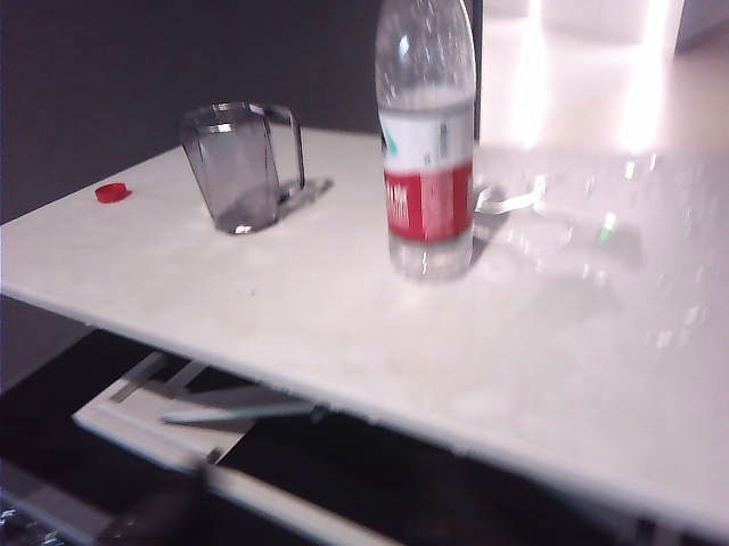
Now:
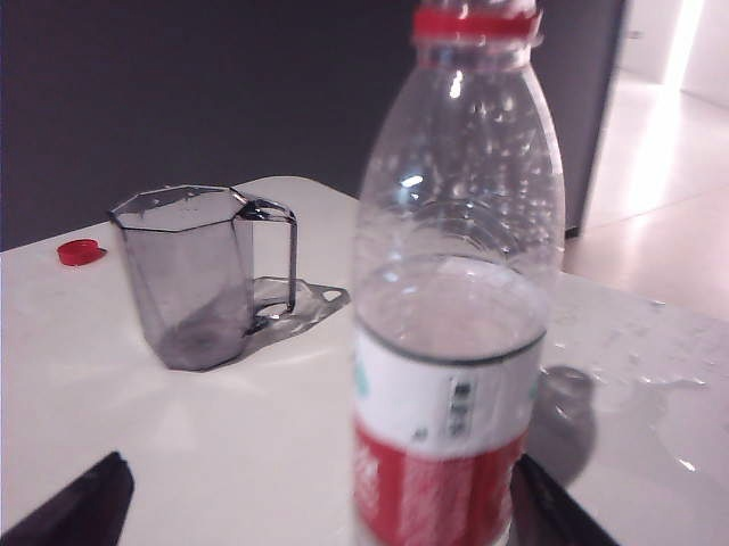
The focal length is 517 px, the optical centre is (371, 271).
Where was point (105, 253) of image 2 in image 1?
[131, 192]
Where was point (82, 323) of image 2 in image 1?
[149, 227]
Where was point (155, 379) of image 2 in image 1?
[226, 240]
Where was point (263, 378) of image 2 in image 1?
[298, 226]
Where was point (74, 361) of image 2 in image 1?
[161, 244]
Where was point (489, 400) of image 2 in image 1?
[455, 135]
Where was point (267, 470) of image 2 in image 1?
[327, 259]
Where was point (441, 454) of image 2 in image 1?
[438, 168]
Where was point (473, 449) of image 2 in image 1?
[451, 164]
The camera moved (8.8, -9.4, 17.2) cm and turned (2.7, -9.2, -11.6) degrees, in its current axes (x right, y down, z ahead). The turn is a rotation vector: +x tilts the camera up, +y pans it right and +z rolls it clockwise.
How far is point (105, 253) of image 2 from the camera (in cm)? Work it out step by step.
In image 1: (131, 192)
Lens distortion: small
With the camera's turn undone = (131, 192) rotated by (-2.7, 9.2, 11.6) degrees = (243, 185)
Shift in x = 243 - 105 = 138 px
Pixels from centre = 243 - 371 = -128 px
Depth = (focal length * move right - pixels from centre * move ahead) / shift = (517 * 8.8 - (-128) * 17.2) / 138 = (4549.6 - (-2201.6)) / 138 = 6751.2 / 138 = 48.9 cm
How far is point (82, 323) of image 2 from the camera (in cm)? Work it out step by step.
In image 1: (149, 227)
Lens distortion: small
With the camera's turn undone = (149, 227) rotated by (-2.7, 9.2, 11.6) degrees = (252, 220)
Shift in x = 252 - 82 = 170 px
Pixels from centre = 252 - 371 = -119 px
Depth = (focal length * move right - pixels from centre * move ahead) / shift = (517 * 8.8 - (-119) * 17.2) / 170 = (4549.6 - (-2046.8)) / 170 = 6596.4 / 170 = 38.8 cm
